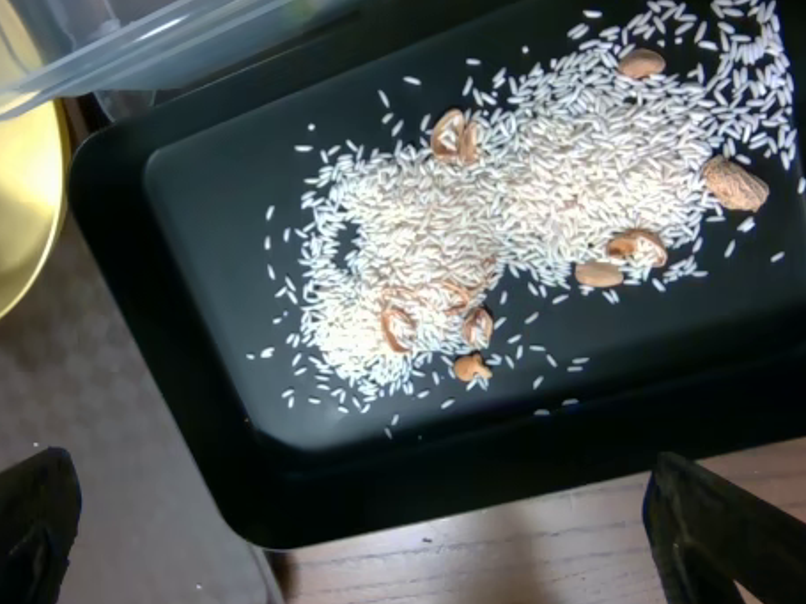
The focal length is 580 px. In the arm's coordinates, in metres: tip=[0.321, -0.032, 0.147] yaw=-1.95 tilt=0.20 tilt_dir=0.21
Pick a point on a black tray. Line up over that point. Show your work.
Black tray: pixel (751, 358)
Where the gripper would land: (396, 279)
Gap right in the image: about 0.149 m
Gap up in the image: about -0.031 m
Image right, in the arm's axes = (cos(yaw), sin(yaw)) = (cos(-1.95), sin(-1.95)) = (-0.370, -0.929)
Image up, in the arm's axes = (-sin(yaw), cos(yaw)) = (0.929, -0.370)
Move = gap right * image right + gap up * image up = 0.149 * (-0.370, -0.929) + (-0.031) * (0.929, -0.370) = (-0.084, -0.127) m
New position = tip + move = (0.321, -0.032) + (-0.084, -0.127) = (0.237, -0.159) m
Length of the move = sqrt((-0.084)^2 + (-0.127)^2) = 0.152 m
Lined up before moving (within 0.02 m)? 0.152 >= 0.02, so no
